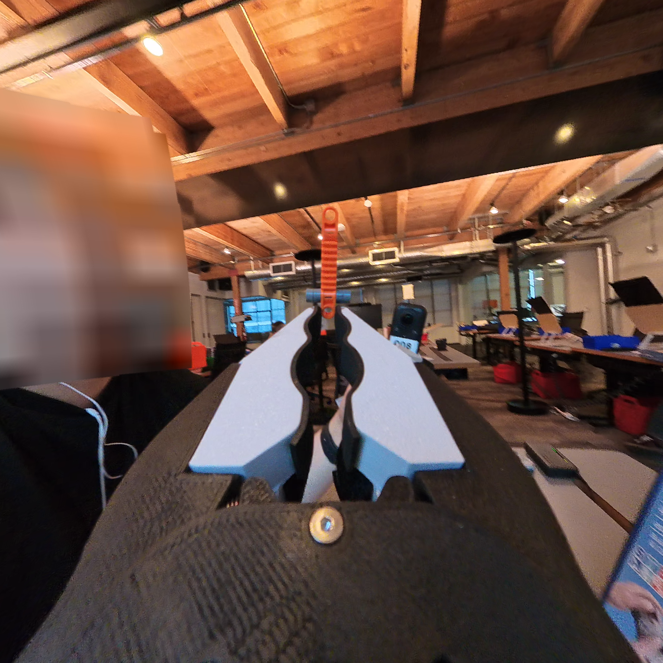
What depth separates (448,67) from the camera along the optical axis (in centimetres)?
262.2

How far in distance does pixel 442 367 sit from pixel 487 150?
2.25 m

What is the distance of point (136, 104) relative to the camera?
2598mm

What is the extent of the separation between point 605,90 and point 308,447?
152.45 inches

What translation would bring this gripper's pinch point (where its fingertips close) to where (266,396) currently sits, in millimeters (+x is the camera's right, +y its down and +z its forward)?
(-18, 32, -72)

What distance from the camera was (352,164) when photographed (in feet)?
9.52

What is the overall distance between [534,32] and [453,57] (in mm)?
640

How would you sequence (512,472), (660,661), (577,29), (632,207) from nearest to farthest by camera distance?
(512,472) → (660,661) → (577,29) → (632,207)

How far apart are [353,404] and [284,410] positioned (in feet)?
0.06

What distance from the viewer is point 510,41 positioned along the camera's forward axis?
2.44 meters

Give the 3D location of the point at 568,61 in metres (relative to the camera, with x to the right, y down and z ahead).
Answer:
(2.061, -2.350, 2.422)

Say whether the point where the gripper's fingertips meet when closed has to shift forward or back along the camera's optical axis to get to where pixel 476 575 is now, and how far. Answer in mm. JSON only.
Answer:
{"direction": "back", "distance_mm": 109}

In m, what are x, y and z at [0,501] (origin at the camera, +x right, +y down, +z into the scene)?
(-0.320, 0.165, 0.269)

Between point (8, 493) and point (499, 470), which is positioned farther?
point (8, 493)

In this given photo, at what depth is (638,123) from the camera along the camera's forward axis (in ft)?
7.66

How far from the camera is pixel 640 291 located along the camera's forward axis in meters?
1.91

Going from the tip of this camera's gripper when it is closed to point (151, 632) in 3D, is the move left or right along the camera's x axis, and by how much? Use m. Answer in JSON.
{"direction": "left", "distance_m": 0.024}

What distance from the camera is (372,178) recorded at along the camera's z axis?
9.415 feet

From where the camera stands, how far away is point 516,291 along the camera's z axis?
2.97 m

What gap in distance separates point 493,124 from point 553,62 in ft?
1.96

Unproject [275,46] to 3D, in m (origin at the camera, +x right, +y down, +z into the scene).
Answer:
(-0.473, -2.401, 2.343)

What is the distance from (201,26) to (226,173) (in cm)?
124.5

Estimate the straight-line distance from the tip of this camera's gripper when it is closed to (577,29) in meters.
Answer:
3.55

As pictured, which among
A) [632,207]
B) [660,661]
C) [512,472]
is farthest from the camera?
[632,207]

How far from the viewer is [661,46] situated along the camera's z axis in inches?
89.84

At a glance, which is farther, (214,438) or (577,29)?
(577,29)

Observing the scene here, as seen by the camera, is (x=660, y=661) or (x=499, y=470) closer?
(x=499, y=470)
